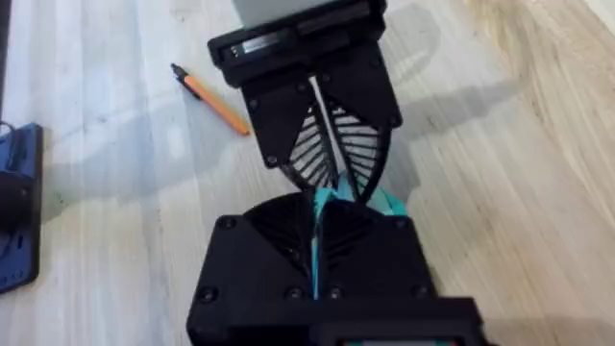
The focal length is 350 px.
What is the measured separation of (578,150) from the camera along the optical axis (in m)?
0.286

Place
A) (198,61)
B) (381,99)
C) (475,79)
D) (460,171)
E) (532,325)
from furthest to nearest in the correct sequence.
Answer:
1. (198,61)
2. (475,79)
3. (460,171)
4. (532,325)
5. (381,99)

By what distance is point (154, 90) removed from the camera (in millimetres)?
424

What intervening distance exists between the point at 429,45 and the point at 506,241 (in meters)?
0.201

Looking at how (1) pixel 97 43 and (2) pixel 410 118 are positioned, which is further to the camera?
(1) pixel 97 43

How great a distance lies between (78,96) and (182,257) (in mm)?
277

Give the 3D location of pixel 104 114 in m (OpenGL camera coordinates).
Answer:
(-0.255, 0.065, -0.431)

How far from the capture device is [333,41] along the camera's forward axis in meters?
0.191

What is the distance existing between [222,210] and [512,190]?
0.259 meters

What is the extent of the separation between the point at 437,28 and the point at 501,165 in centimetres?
15.8

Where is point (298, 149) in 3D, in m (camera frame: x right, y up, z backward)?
(-0.009, 0.012, -0.229)

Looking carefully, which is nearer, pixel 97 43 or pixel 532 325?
pixel 532 325

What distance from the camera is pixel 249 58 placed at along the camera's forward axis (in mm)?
190

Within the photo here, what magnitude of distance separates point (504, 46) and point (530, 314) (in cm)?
23.7

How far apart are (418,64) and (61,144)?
42.8 cm

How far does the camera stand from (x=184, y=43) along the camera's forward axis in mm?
440

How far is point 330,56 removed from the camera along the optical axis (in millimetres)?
202

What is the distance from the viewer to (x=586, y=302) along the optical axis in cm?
24.9

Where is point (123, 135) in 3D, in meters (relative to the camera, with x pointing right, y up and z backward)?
(-0.220, 0.037, -0.411)

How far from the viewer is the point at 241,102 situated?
386 millimetres

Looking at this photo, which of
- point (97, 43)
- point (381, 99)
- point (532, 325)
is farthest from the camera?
point (97, 43)

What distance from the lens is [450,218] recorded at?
29.1 cm
